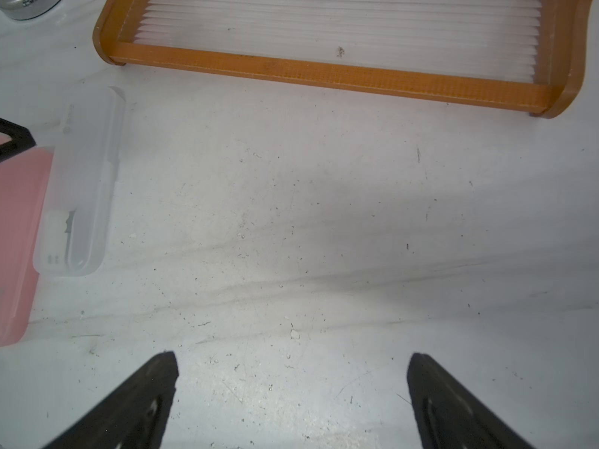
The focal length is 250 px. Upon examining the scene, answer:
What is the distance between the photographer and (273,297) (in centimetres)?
24.0

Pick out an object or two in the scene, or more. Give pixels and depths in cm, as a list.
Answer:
- bottom tier (330, 73): 26.2 cm

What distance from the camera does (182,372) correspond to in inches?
9.28

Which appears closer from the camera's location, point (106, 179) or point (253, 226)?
point (253, 226)

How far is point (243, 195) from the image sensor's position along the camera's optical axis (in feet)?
0.871

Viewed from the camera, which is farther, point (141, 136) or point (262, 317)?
point (141, 136)

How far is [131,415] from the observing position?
7.0cm

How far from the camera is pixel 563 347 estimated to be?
0.204 m

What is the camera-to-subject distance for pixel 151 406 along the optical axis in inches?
3.11

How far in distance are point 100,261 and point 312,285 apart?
233 millimetres

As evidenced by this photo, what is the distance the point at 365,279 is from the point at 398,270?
1.18 inches

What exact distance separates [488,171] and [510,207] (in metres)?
0.036

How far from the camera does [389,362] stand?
0.217m

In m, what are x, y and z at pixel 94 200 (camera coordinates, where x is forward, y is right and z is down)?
(0.281, -0.235, -0.026)

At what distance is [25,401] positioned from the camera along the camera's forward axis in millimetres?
249

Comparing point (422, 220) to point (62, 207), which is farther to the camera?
point (62, 207)

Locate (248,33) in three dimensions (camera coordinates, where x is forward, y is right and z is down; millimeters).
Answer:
(305, -63, -218)

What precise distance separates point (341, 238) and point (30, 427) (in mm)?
353
